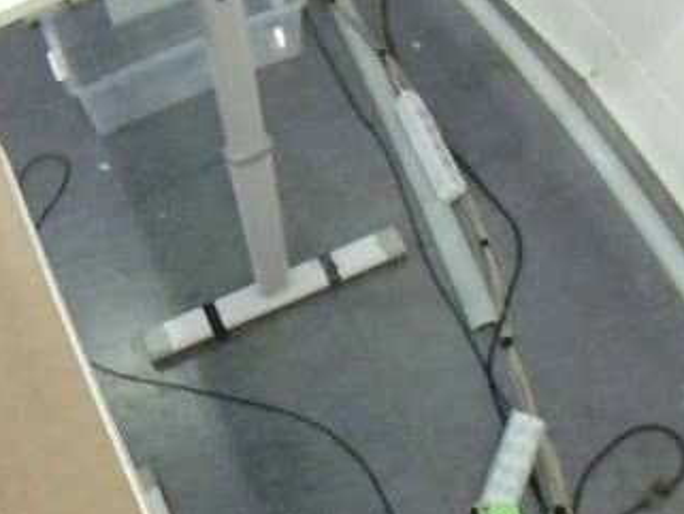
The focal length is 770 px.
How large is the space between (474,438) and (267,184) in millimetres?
562

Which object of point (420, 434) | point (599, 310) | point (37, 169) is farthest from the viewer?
point (37, 169)

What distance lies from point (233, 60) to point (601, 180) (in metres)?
0.954

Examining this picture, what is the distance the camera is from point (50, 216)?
151.1 centimetres

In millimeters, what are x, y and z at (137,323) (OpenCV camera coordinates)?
(-376, 118, 1389)

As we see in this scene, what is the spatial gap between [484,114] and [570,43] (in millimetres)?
244

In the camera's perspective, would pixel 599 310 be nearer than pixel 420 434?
No

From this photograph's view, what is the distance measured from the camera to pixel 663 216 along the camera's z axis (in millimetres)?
1485

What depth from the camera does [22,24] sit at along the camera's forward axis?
5.936ft

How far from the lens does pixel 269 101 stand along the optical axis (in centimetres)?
165.3

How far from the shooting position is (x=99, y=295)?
4.656 ft

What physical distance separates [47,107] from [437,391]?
41.97 inches

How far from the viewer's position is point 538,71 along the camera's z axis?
1.673m

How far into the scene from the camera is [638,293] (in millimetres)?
1418

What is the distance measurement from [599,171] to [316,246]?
0.615 m

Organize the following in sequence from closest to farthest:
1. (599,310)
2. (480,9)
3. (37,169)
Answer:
(599,310)
(37,169)
(480,9)

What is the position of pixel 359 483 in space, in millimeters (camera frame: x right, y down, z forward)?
(31, 370, 1240)

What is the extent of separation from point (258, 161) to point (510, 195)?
2.222ft

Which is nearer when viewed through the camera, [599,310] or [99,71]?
[599,310]

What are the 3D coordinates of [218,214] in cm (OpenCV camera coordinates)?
(-24.0, -8.6, 150.4)

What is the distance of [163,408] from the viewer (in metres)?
1.307

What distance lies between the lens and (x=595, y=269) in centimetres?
144.4
